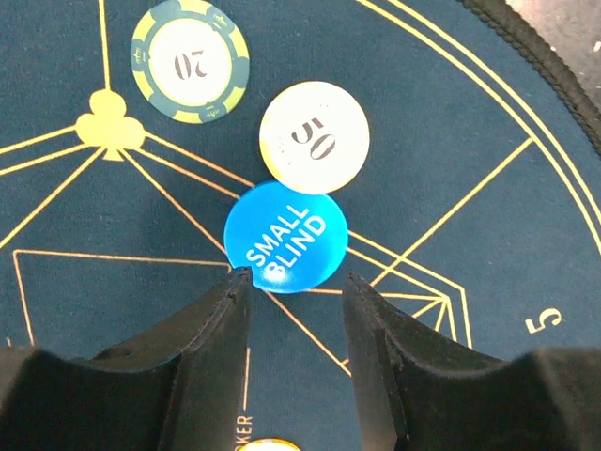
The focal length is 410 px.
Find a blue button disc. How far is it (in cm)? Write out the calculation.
Pixel: (285, 234)
Endpoints: (225, 224), (344, 255)
Size in pixels = sqrt((344 - 225)^2 + (255 - 224)^2) = 123 px
Physical size: about 5.0 cm
Depth = focal length * physical size / size in pixels = 410 * 5.0 / 123 = 16.7 cm
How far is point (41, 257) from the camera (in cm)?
16.7
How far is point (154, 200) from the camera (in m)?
0.160
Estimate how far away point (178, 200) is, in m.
0.160
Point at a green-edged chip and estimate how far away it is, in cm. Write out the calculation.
Pixel: (191, 63)
Endpoints: (131, 62), (249, 62)
Size in pixels = 249 - 131 = 118 px
Physical size: about 4.0 cm
Depth = focal length * physical size / size in pixels = 410 * 4.0 / 118 = 13.9 cm
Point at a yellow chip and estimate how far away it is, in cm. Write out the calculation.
Pixel: (313, 129)
Endpoints: (314, 81), (314, 194)
Size in pixels = 194 - 81 = 113 px
Physical size: about 4.0 cm
Depth = focal length * physical size / size in pixels = 410 * 4.0 / 113 = 14.5 cm
